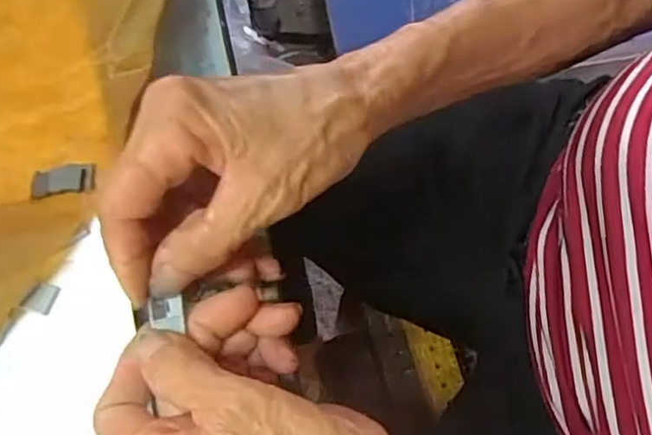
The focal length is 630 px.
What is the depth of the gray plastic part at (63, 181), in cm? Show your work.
Edge pixels: (30, 184), (94, 176)
Real size ≈ 2.9 cm
Apparent size = √((94 - 30)² + (184 - 176)²) = 64 px
Depth = focal length × real size / apparent size = 630 × 2.9 / 64 = 28.5 cm
